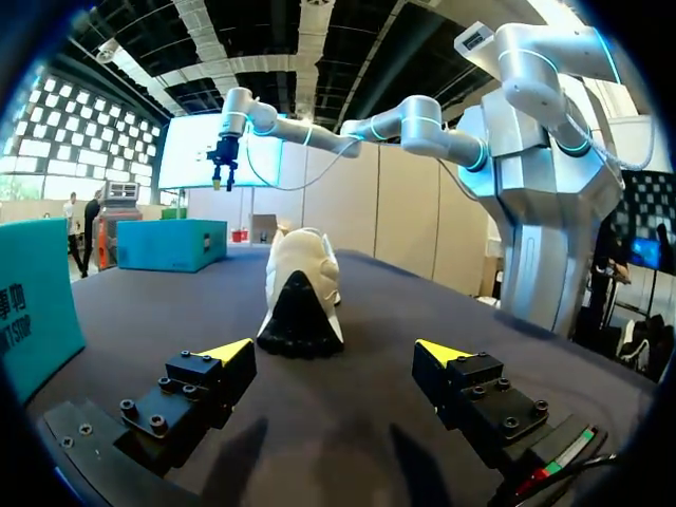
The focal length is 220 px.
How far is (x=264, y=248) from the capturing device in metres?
1.126

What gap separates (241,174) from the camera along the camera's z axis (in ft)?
4.957

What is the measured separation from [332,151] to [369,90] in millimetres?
5285

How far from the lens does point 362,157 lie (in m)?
2.298

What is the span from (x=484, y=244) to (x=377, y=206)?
1.615 metres

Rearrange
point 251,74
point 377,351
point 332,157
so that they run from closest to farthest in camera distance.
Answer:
point 377,351, point 332,157, point 251,74

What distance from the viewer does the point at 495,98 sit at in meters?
0.382

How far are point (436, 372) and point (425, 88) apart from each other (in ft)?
20.279

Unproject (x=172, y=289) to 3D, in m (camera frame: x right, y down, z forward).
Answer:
(-0.322, 0.062, 0.351)

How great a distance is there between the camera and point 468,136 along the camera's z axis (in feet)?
1.800

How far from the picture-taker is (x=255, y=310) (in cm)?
32.1

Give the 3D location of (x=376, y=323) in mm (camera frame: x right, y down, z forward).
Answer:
(56, 92, 301)

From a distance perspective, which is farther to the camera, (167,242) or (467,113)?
(467,113)

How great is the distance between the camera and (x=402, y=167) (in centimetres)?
234.4

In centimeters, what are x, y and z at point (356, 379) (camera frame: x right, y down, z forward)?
(1.8, 10.7, 17.6)

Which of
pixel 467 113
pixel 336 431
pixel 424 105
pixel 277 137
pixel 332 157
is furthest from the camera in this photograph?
pixel 332 157

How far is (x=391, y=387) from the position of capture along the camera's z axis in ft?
0.538

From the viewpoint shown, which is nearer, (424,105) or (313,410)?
(313,410)

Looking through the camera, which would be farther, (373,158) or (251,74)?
(251,74)

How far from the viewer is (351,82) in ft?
14.395

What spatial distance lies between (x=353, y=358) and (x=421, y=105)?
0.645 meters

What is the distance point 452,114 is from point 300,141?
5971mm

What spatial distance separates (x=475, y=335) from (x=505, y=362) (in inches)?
2.97
